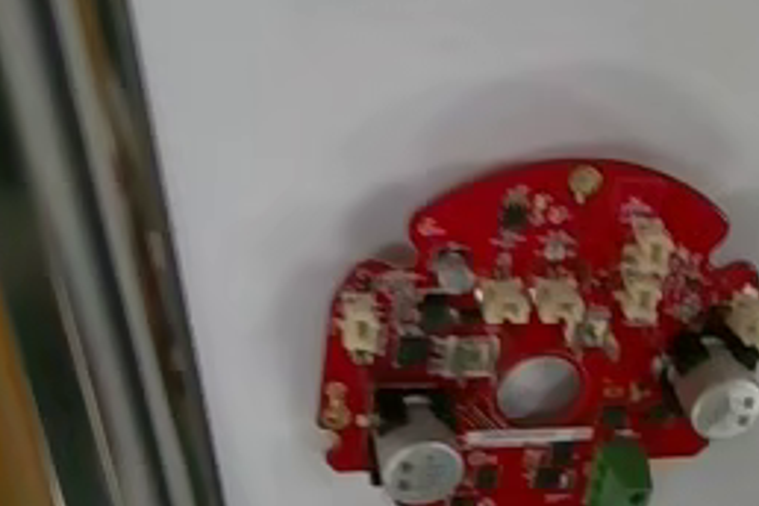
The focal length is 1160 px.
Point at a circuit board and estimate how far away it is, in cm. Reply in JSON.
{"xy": [531, 322], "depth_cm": 22.9}
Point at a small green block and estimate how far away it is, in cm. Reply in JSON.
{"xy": [619, 486], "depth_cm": 24.3}
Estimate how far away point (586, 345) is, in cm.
23.5
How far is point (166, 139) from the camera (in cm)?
21.3
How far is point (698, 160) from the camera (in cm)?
23.9
